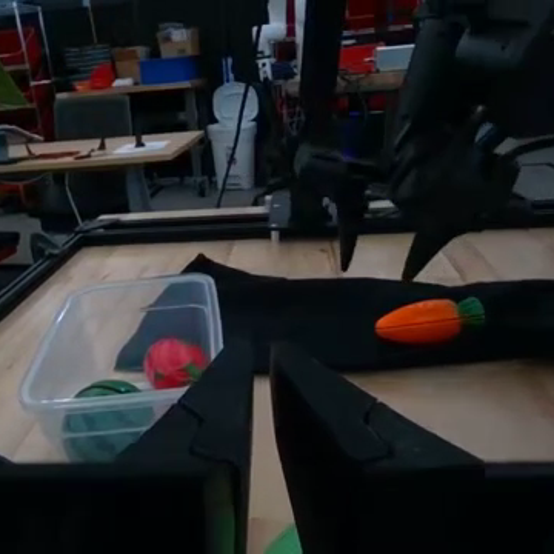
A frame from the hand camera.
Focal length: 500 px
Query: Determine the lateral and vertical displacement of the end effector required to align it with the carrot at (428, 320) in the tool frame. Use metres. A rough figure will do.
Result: right by 0.18 m / down by 0.13 m
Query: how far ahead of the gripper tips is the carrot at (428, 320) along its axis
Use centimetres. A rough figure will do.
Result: ~31 cm
